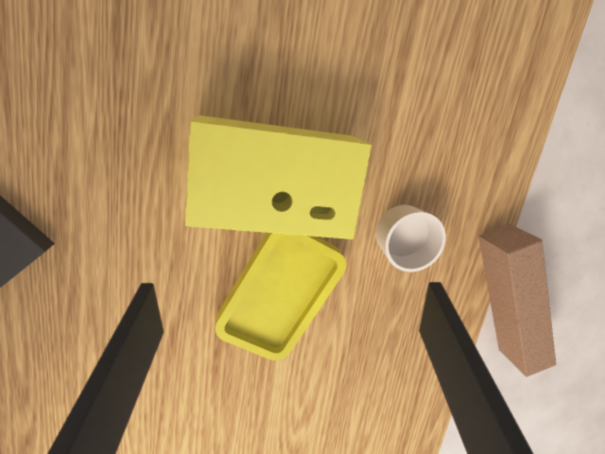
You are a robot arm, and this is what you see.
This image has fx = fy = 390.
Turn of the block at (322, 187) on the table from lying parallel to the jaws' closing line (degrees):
8°
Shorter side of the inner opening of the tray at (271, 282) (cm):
5.1 centimetres
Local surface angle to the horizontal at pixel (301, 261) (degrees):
0°
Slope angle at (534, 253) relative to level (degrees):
0°
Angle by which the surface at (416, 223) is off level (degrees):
0°
